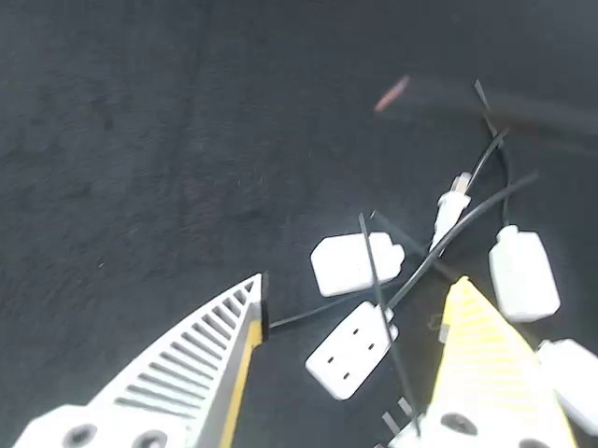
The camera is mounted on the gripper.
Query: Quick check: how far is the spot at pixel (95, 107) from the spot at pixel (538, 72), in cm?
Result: 34.6
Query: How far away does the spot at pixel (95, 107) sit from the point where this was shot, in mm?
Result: 304
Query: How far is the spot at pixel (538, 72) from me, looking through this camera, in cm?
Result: 34.7
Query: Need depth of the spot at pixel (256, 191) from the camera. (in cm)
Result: 29.0
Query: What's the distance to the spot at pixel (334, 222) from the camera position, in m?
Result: 0.286
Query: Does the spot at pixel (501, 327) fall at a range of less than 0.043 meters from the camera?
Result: no
